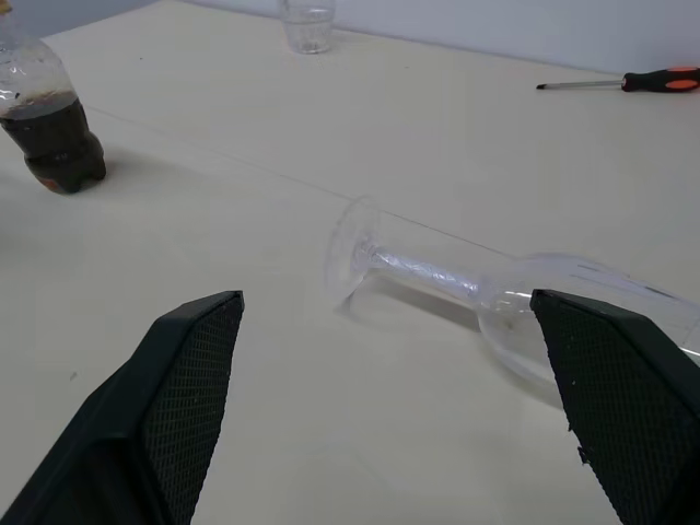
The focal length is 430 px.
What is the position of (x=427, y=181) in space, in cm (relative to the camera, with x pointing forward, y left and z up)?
(38.3, -7.5, 7.2)

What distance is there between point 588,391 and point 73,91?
41.2 centimetres

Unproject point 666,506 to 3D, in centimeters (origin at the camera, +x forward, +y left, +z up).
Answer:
(6.2, -4.7, -3.5)

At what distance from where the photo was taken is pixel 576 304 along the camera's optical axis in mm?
86

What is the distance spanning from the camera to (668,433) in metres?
0.061

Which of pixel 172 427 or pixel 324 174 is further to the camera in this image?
pixel 324 174

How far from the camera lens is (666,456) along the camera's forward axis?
0.061 m

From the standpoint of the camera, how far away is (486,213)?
0.346 m

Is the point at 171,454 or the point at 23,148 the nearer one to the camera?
the point at 171,454

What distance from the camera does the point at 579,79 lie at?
532 mm

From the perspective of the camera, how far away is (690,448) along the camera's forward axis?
0.189ft

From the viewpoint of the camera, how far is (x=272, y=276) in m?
0.301

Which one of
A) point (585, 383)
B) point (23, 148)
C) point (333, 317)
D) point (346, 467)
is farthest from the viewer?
point (23, 148)

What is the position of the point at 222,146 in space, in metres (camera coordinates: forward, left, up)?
(0.432, 0.120, 0.116)

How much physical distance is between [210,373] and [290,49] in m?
0.633

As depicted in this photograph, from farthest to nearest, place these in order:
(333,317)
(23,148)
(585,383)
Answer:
(23,148) → (333,317) → (585,383)

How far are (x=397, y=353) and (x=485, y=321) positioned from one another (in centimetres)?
5.8

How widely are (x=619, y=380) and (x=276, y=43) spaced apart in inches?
26.98

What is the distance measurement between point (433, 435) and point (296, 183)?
0.807 ft

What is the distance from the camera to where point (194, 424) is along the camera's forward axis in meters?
0.071

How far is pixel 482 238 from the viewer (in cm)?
32.3

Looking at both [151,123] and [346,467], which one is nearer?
[346,467]
